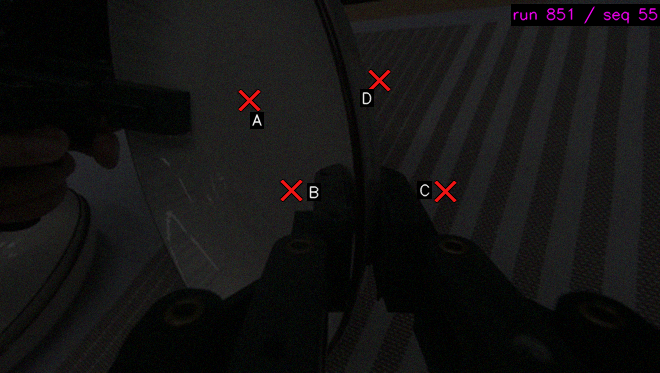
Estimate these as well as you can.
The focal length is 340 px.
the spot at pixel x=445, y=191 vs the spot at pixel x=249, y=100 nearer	spot at pixel x=249, y=100
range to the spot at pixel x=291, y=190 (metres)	0.150
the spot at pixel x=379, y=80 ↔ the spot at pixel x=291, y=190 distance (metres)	0.189
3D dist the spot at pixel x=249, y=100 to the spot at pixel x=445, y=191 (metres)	0.123
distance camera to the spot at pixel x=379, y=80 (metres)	0.301
